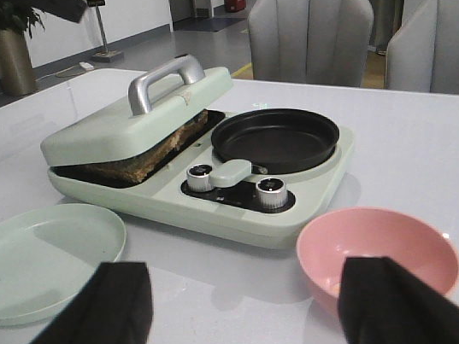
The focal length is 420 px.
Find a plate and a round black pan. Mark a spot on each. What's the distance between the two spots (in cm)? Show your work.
Plate: pixel (27, 265), depth ≈ 46.4 cm
Round black pan: pixel (284, 140), depth ≈ 57.3 cm
Gap across the image ≈ 32.8 cm
Depth gap = 57.3 - 46.4 = 10.9 cm
Straight-line distance = √(gap across the image² + depth gap²) = √(32.8² + 10.9²) = 34.6 cm
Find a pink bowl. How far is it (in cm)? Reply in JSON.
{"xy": [361, 231], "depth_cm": 41.3}
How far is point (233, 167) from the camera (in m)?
0.432
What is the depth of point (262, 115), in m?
0.604
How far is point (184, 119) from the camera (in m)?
0.520
